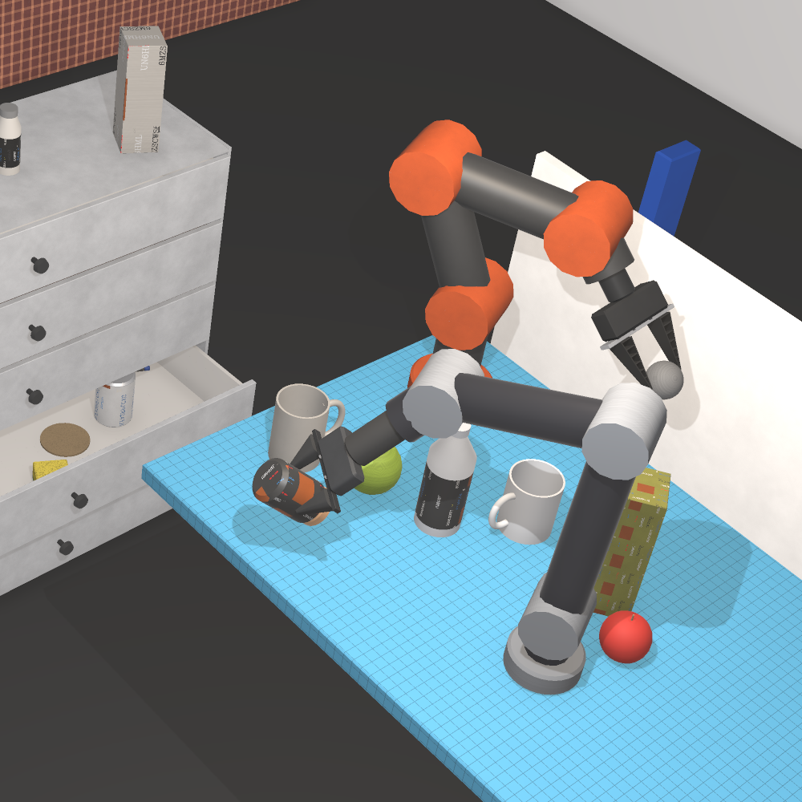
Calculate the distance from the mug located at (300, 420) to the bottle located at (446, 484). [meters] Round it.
around 0.2 m
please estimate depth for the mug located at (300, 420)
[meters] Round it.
around 2.5 m
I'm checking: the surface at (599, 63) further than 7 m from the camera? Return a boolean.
false
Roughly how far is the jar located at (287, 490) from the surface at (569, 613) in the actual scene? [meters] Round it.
around 0.4 m
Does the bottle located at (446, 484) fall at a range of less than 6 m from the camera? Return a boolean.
true
